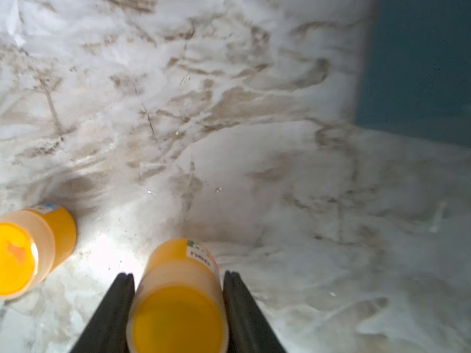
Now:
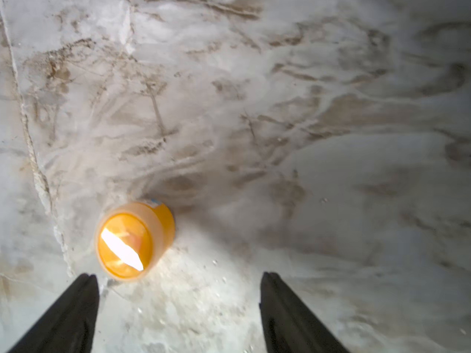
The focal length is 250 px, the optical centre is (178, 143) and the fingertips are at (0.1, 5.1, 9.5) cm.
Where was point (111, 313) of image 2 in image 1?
[10, 334]
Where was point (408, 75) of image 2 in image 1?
[285, 69]
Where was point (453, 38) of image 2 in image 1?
[318, 36]
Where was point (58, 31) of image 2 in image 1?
out of view
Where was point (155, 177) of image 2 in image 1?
[54, 179]
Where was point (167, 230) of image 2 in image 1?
[61, 236]
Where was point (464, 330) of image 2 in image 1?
[334, 292]
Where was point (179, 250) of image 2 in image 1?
[82, 255]
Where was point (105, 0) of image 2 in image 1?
out of view
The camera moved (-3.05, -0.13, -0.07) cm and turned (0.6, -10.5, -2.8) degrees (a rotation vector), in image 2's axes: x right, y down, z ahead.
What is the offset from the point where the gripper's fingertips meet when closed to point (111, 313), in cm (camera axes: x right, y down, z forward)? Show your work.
In image 1: (10, 334)
Lens distortion: small
With the camera's turn undone = (10, 334) rotated by (-0.6, 10.5, 2.8) degrees = (61, 312)
Shift in x = 61 − 111 = -50 px
Pixels from centre = 61 − 178 = -117 px
Depth = (focal length × move right − pixels from centre × move ahead) / shift = (250 × (-3.05) − (-117) × (-0.07)) / (-50) = (-762.5 − 8.19) / (-50) = -770.69 / (-50) = 15.4 cm
Right of the camera ≈ -4.2 cm
Down from the camera ≈ 9.8 cm
From the fingertips = (right, down, depth) − fingertips = (-4.2, 9.8, 15.4) − (0.1, 5.1, 9.5) = (-4.3, 4.7, 5.9) cm
Between the fingers? no
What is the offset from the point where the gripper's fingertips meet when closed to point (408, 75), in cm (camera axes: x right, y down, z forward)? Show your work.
In image 1: (285, 69)
Lens distortion: small
With the camera's turn undone = (285, 69) rotated by (-0.6, 10.5, 2.8) degrees = (348, 71)
Shift in x = 348 − 408 = -60 px
Pixels from centre = 348 − 178 = 170 px
Depth = (focal length × move right − pixels from centre × move ahead) / shift = (250 × (-3.05) − 170 × (-0.07)) / (-60) = (-762.5 − (-11.9)) / (-60) = -750.6 / (-60) = 12.5 cm
Right of the camera ≈ 11.6 cm
Down from the camera ≈ -3.2 cm
From the fingertips = (right, down, depth) − fingertips = (11.6, -3.2, 12.5) − (0.1, 5.1, 9.5) = (11.5, -8.3, 3.0) cm
Between the fingers? no
